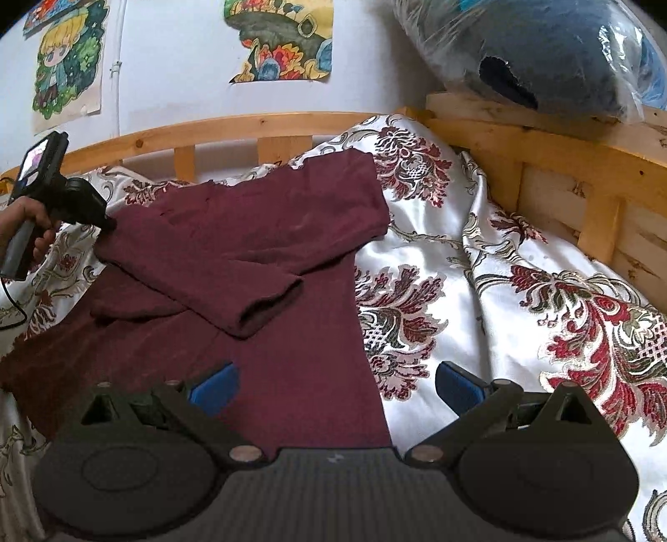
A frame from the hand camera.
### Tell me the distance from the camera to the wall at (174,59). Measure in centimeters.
It's roughly 49.6 cm from the lens.

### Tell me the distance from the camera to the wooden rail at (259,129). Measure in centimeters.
It's roughly 57.8 cm from the lens.

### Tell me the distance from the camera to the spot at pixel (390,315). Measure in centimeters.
It's roughly 26.6 cm from the lens.

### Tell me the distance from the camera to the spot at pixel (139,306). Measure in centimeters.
It's roughly 27.7 cm from the lens.

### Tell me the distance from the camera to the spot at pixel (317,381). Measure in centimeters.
It's roughly 20.9 cm from the lens.

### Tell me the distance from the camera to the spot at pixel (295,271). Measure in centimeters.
It's roughly 33.0 cm from the lens.

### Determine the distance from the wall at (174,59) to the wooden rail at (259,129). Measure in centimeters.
30.6 cm

